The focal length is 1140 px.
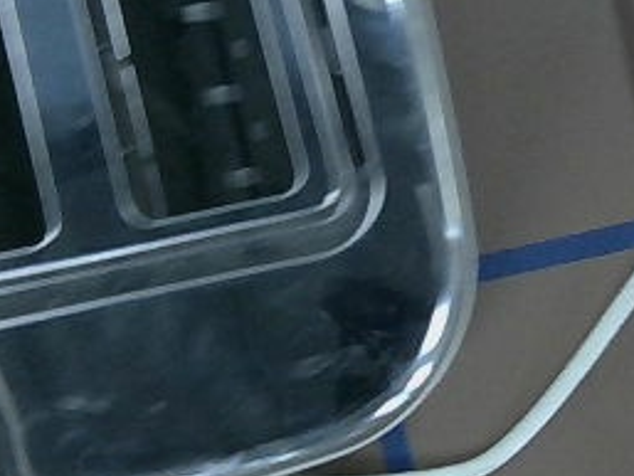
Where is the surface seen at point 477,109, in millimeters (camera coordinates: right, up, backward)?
(60, 48, -426)

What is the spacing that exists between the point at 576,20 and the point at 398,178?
211 millimetres

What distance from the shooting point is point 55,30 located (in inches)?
10.75

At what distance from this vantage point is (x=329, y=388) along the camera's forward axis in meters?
0.240

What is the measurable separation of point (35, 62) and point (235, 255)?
6.8 cm

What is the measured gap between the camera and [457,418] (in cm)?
41.4

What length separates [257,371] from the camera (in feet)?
0.794

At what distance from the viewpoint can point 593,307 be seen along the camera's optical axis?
1.353ft

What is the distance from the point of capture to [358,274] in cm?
24.1

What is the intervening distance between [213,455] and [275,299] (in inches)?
1.36

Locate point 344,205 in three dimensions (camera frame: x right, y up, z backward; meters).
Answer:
(0.006, 0.007, -0.244)

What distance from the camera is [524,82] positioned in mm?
425

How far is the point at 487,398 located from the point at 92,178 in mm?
200

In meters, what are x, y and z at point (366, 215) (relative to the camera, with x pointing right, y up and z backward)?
(0.011, 0.005, -0.243)

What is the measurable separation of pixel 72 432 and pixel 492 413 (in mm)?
204

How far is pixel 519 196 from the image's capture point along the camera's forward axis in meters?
0.420

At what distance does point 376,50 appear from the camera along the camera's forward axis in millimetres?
248
